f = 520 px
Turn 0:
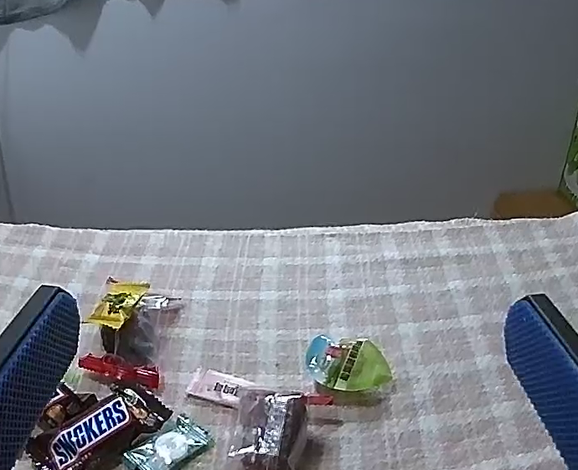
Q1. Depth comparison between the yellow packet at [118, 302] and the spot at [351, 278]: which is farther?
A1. the spot at [351, 278]

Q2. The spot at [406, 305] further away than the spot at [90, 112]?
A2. no

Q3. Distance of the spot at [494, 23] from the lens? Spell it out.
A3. twenty-nine inches

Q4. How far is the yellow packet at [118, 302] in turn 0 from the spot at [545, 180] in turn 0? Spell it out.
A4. thirty-four inches

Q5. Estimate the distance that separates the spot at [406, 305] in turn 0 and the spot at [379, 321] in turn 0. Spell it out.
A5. one inch

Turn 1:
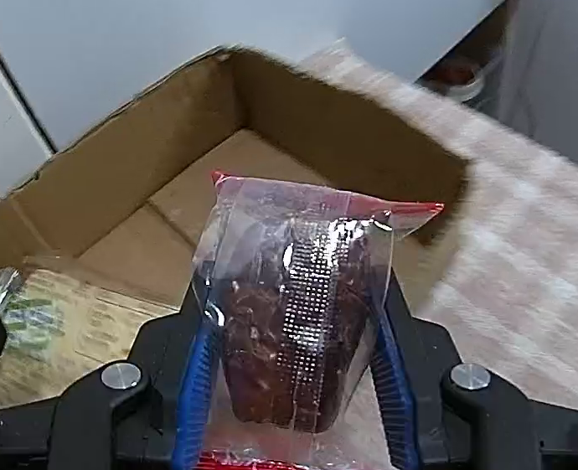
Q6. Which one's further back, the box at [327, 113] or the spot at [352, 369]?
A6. the box at [327, 113]

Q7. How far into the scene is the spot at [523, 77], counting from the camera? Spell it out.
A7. twenty-eight inches

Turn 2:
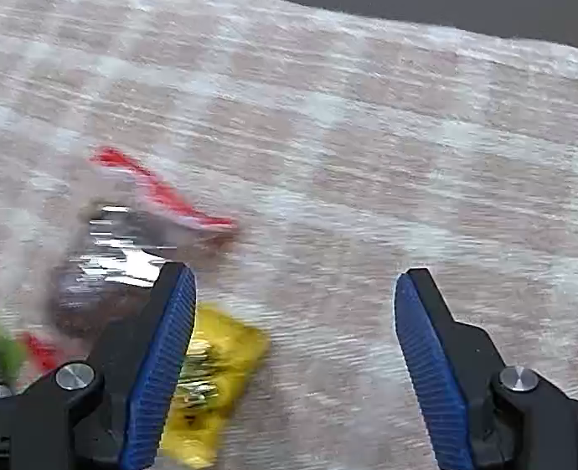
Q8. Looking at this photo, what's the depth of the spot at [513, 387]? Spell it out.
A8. three inches

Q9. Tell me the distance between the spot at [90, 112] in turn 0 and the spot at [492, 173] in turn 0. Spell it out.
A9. twenty-eight inches

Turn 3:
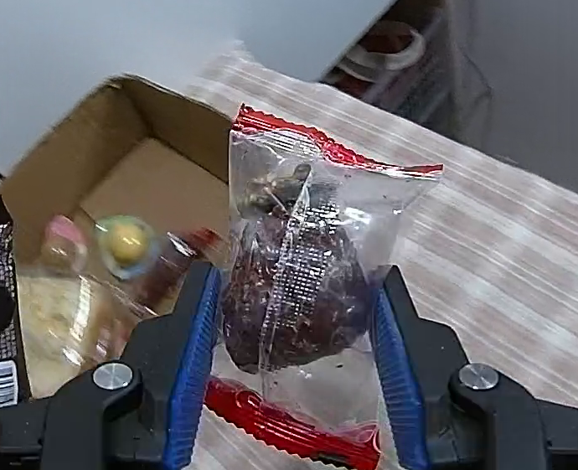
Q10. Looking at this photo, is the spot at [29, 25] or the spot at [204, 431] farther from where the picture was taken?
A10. the spot at [29, 25]

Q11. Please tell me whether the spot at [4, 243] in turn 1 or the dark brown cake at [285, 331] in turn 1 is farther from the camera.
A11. the spot at [4, 243] in turn 1

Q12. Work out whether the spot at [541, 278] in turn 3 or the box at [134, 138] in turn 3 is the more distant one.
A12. the box at [134, 138] in turn 3

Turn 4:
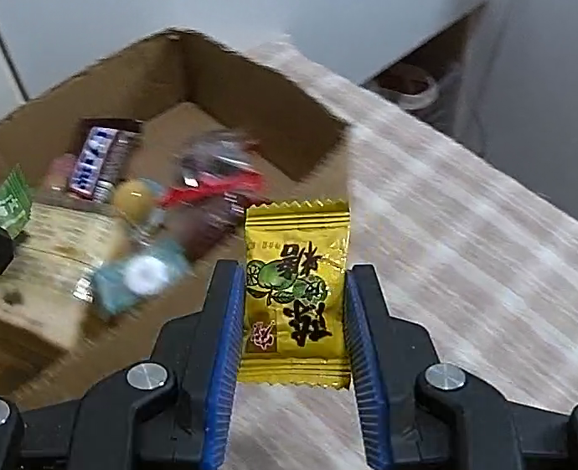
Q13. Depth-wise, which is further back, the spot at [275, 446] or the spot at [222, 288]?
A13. the spot at [275, 446]

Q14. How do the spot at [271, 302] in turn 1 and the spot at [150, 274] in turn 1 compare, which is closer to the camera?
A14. the spot at [271, 302] in turn 1

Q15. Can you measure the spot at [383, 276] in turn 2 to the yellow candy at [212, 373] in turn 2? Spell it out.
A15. two inches

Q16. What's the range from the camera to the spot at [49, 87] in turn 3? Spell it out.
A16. thirteen inches

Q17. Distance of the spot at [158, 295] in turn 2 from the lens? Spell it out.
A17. four inches

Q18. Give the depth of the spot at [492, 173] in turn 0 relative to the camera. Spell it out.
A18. thirty-five inches

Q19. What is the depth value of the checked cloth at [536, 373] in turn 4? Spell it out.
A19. nine inches

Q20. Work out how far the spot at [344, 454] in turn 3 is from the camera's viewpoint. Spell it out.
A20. four inches

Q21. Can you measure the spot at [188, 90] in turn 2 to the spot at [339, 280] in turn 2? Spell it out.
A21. four inches

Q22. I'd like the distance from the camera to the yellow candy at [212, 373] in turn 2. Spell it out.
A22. six inches

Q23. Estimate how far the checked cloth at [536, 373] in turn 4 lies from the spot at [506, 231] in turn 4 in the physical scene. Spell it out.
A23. three inches

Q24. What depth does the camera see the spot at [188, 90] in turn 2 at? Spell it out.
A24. seven inches

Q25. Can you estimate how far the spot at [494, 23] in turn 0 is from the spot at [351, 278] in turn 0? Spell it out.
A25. twenty-three inches

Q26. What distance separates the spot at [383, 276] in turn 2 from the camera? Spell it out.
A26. six inches

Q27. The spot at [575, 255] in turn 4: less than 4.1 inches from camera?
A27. no

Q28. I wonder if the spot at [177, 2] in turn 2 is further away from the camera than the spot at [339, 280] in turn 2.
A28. yes

